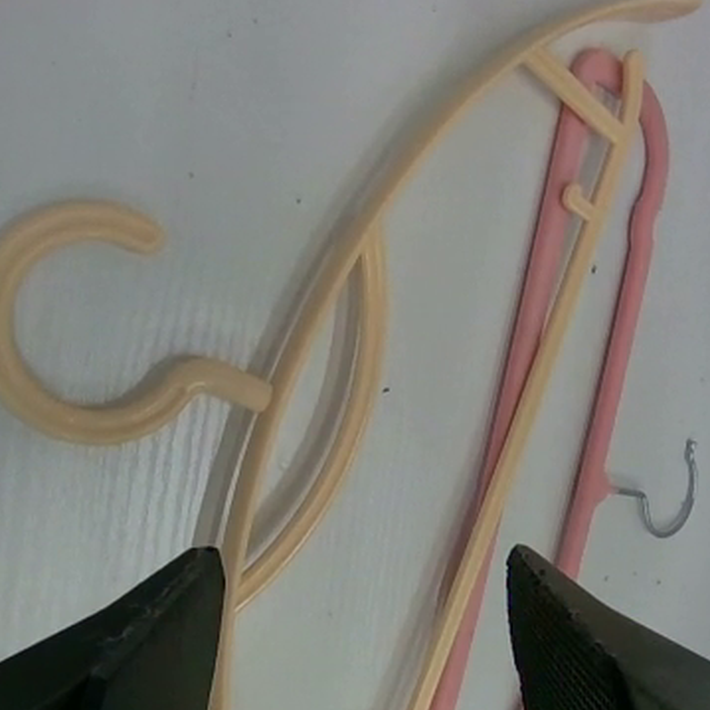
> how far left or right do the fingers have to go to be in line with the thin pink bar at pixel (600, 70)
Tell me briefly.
Estimate: 0.095 m to the right.
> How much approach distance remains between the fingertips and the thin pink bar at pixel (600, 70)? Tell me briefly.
About 0.235 m along the axis.
